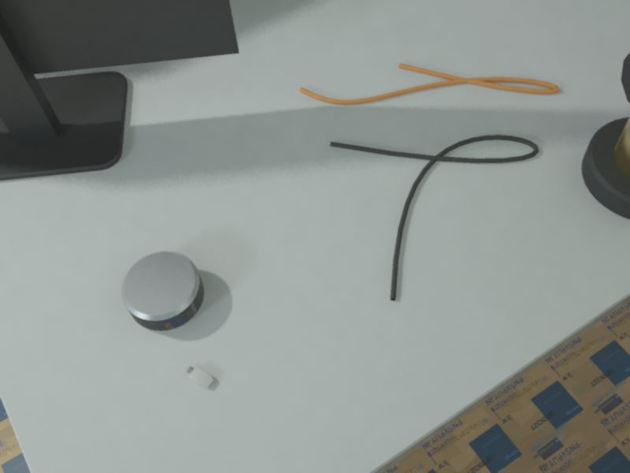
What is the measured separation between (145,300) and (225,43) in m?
0.318

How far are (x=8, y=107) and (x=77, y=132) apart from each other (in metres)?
0.089

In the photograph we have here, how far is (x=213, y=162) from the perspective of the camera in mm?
868

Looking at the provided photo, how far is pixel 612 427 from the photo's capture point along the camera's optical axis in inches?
55.08

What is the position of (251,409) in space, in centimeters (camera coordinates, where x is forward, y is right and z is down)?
(69.5, -6.4, 17.4)

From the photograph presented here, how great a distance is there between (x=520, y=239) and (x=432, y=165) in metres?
0.141

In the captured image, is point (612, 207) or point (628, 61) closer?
point (628, 61)

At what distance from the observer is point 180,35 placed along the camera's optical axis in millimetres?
803

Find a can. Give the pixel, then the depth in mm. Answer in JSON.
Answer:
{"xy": [162, 291], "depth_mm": 733}

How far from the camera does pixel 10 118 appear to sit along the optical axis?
2.806 ft

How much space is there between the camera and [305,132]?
887 millimetres

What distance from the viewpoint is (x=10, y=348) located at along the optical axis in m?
0.746

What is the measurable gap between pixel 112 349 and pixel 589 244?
0.539 meters

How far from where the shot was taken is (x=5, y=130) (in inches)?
35.59

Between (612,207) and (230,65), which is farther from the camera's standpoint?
(230,65)

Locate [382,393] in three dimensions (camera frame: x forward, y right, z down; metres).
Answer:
(0.696, 0.068, 0.159)

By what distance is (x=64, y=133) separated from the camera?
89.5 centimetres

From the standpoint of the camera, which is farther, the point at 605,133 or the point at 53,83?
the point at 53,83
